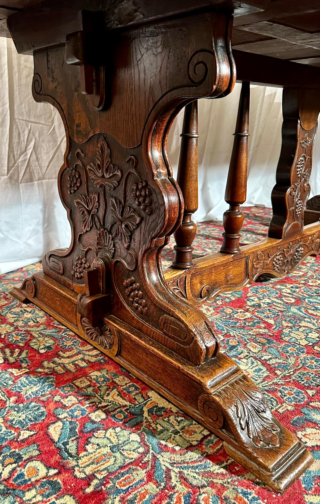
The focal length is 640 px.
The carved rosette located at 98,334 sits 1.31 m from the camera.
Checking the spot at 75,255 against the spot at 36,394, the one with less depth is the spot at 36,394.
The camera is separated from the spot at 52,72 by 1.31 m.
The distance between the lens and the spot at 83,225 is 1.34 m.
